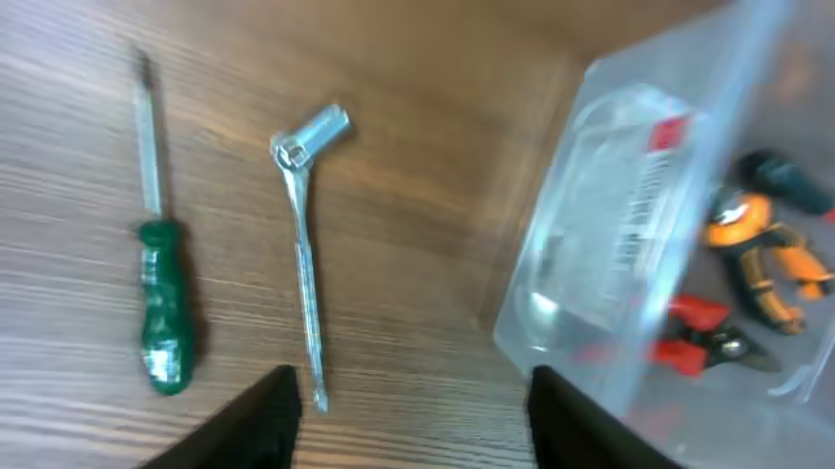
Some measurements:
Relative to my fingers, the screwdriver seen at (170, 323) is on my left.
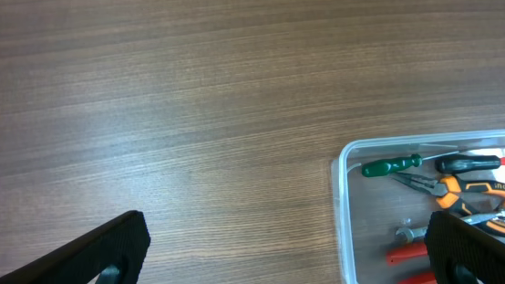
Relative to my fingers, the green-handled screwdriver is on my right.
